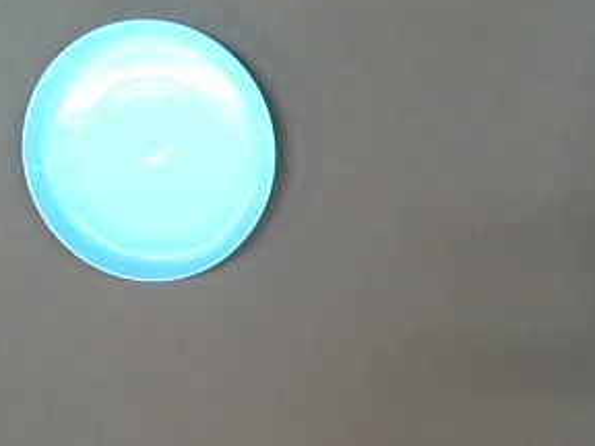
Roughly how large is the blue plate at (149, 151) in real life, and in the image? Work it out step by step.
Physical size ≈ 18.7 cm
Edge pixels: (149, 19), (149, 281)
Size in the image = 281 − 19 = 262 px
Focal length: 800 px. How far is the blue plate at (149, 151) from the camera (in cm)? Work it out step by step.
Distance = focal length × physical size / size in the image = 800 × 18.7 / 262 = 57.1 cm
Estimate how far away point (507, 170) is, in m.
0.576
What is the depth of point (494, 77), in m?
0.563
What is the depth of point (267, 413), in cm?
63.1
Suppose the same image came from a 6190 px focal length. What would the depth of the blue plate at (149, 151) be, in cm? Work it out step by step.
Distance = focal length × physical size / size in the image = 6190 × 18.7 / 262 = 441.8 cm
